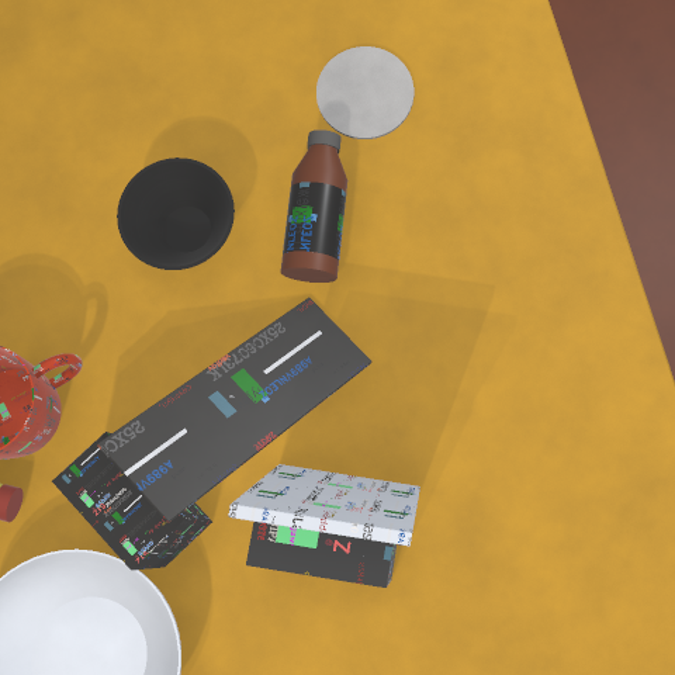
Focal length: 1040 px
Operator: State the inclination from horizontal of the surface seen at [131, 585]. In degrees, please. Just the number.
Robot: 48
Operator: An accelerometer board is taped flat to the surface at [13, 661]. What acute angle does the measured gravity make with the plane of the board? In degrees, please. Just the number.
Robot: 50
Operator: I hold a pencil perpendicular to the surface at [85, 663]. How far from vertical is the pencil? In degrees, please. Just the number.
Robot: 0
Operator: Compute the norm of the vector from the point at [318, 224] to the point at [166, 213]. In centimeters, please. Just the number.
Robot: 15.3
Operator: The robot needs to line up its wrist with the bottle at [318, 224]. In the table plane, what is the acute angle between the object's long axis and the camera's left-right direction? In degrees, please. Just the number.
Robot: 84
